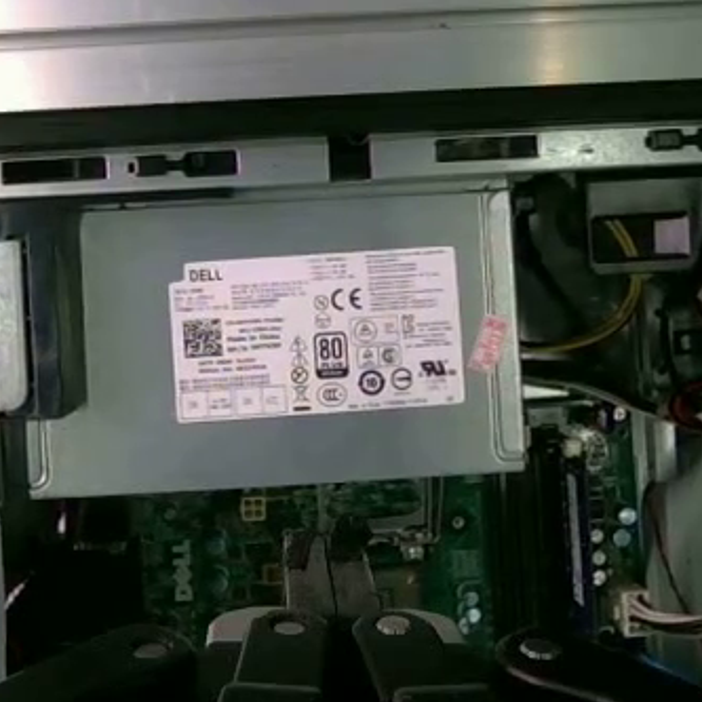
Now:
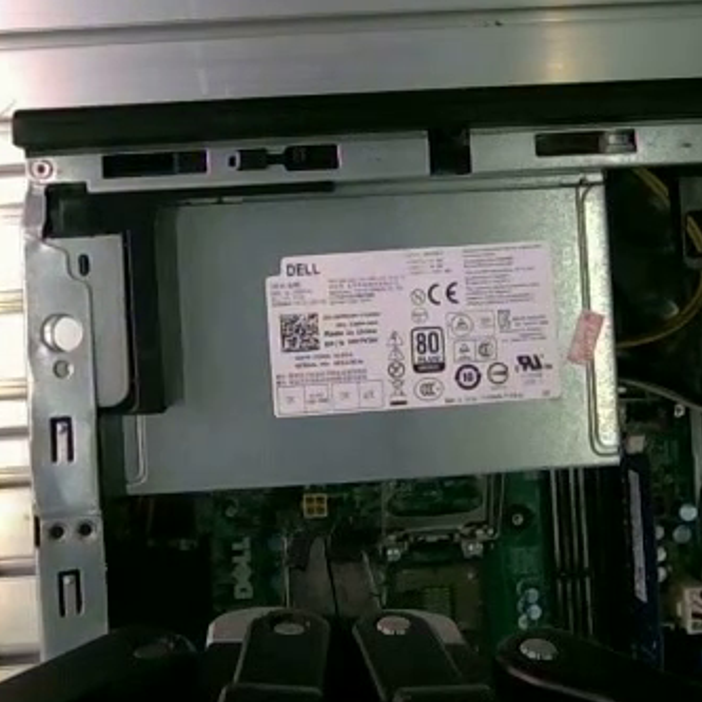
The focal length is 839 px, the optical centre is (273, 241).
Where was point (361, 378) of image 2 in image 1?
[264, 383]
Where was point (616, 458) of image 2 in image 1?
[521, 463]
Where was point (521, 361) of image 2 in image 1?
[425, 367]
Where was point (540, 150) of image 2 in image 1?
[441, 156]
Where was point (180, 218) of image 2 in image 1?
[84, 223]
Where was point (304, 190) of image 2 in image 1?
[205, 196]
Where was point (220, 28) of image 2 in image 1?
[164, 31]
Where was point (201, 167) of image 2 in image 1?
[100, 173]
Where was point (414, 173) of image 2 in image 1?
[313, 180]
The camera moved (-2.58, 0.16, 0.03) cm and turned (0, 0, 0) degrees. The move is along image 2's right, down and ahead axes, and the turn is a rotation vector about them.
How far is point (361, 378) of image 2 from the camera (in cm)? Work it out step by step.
Match in image 1: (264, 383)
Lens distortion: small
Without the rotation = (264, 383) rotated by (0, 0, 0) degrees = (264, 383)
Parallax in x = 264 - 361 = -97 px
Pixels from centre = 264 - 273 = -9 px
Depth = (focal length * move right - pixels from centre * move ahead) / parallax = (839 * (-2.58) - (-9) * 0.03) / (-97) = (-2164.62 - (-0.27)) / (-97) = -2164.35 / (-97) = 22.3 cm
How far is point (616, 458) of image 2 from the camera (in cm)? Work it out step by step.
Match in image 1: (521, 463)
Lens distortion: small
Without the rotation = (521, 463) rotated by (0, 0, 0) degrees = (521, 463)
Parallax in x = 521 - 616 = -95 px
Pixels from centre = 521 - 273 = 248 px
Depth = (focal length * move right - pixels from centre * move ahead) / parallax = (839 * (-2.58) - 248 * 0.03) / (-95) = (-2164.62 - 7.44) / (-95) = -2172.06 / (-95) = 22.9 cm
